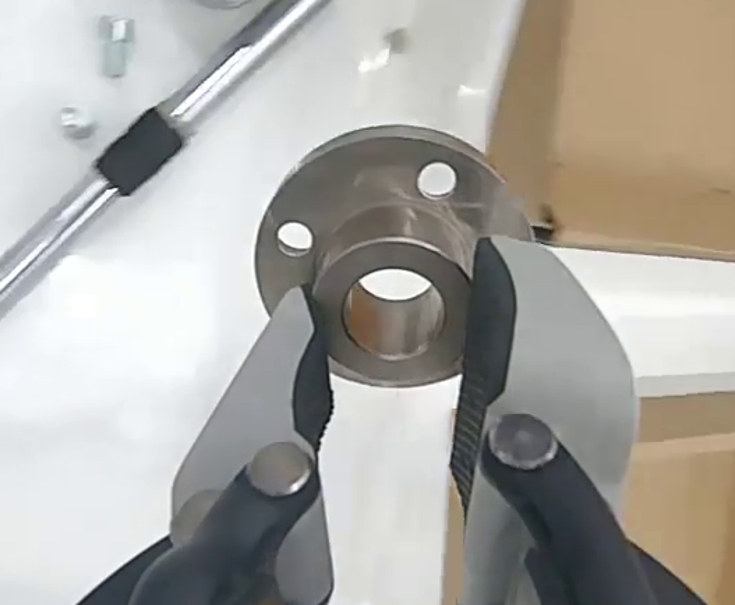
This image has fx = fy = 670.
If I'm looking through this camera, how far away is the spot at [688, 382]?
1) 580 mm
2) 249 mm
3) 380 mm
3) 380 mm

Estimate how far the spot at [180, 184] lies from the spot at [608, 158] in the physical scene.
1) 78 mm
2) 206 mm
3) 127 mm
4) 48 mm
2) 206 mm

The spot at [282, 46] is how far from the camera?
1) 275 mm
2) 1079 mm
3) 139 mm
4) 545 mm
1) 275 mm

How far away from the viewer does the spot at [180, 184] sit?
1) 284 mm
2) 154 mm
1) 284 mm

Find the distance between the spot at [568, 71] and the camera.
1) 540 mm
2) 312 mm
2) 312 mm

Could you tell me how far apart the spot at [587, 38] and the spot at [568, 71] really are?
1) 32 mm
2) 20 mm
2) 20 mm

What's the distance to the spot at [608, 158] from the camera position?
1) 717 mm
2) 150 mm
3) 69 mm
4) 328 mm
4) 328 mm

